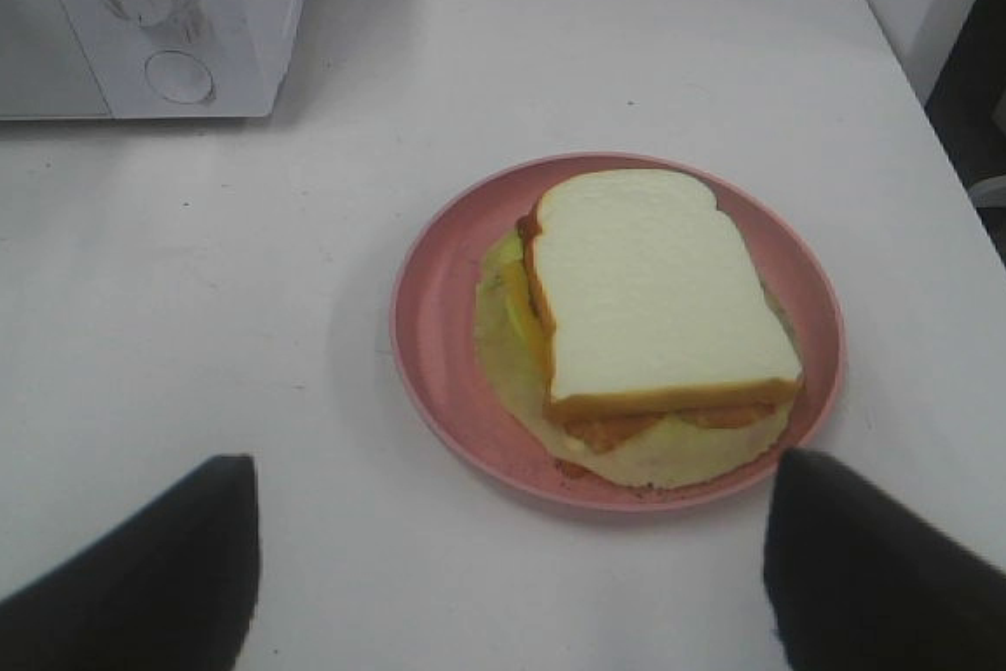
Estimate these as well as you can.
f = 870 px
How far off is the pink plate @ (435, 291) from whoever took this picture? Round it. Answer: 17 inches.
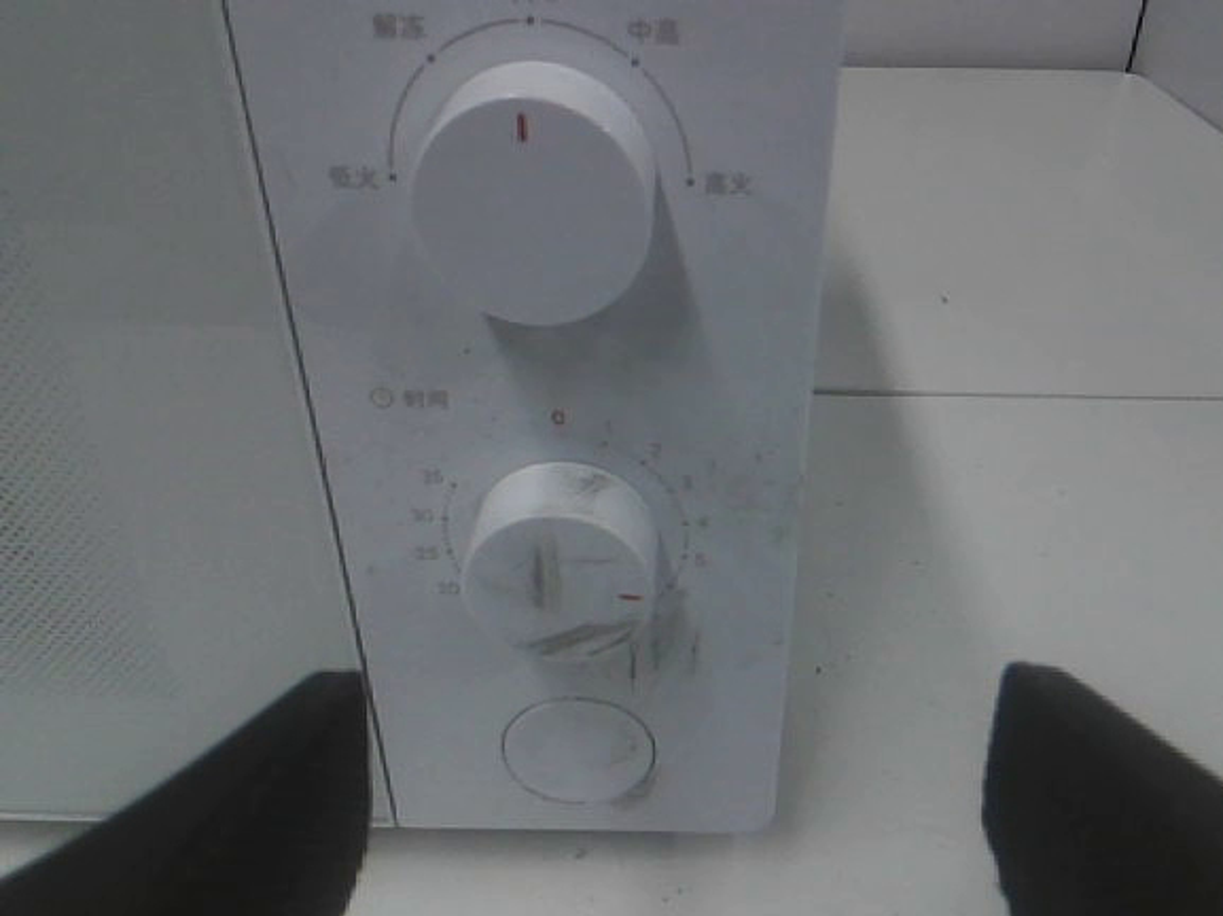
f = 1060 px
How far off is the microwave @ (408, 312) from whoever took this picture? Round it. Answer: 7 inches.
